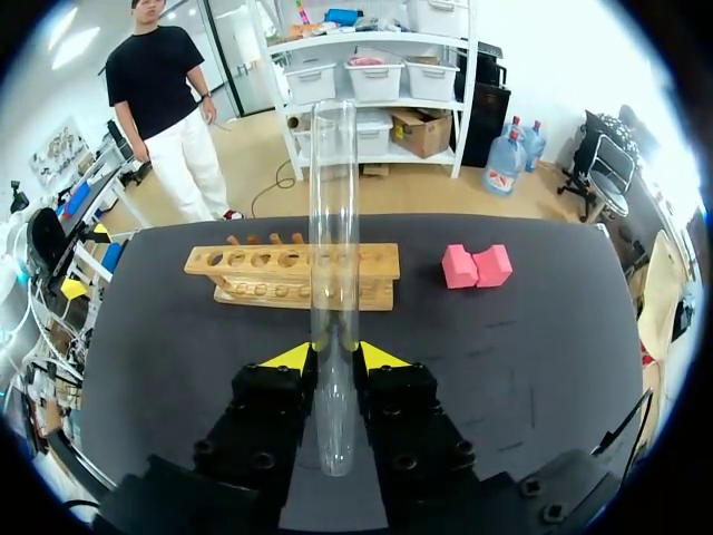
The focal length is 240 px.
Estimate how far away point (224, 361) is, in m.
0.252
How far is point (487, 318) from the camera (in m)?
0.248
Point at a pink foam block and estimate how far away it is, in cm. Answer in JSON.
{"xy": [459, 266], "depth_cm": 25.3}
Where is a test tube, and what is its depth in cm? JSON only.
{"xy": [332, 166], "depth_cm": 8.6}
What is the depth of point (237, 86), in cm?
242.5
